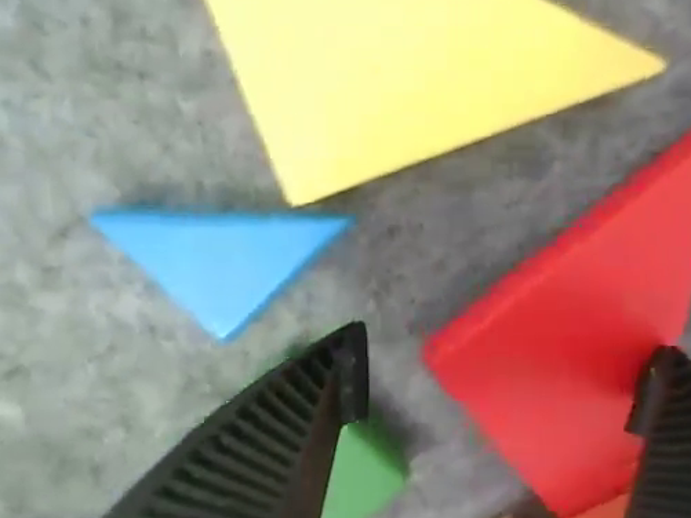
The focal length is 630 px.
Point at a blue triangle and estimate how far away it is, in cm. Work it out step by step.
Pixel: (217, 254)
Opposite edges: (218, 338), (222, 212)
Span in the image = sqrt((222 - 218)**2 + (338 - 212)**2) = 126 px
Real span ~ 2.3 cm
Depth = focal length * real span / span in the image = 630 * 2.3 / 126 = 11.5 cm
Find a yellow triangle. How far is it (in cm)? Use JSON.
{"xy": [391, 40], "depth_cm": 10.6}
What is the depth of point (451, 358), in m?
0.120
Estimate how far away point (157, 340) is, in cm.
12.6
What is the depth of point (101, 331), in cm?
12.5
